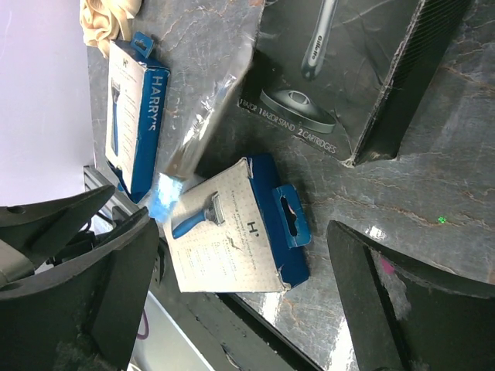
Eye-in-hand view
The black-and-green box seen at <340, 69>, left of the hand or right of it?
I'd say right.
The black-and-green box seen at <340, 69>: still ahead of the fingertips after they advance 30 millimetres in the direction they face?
yes
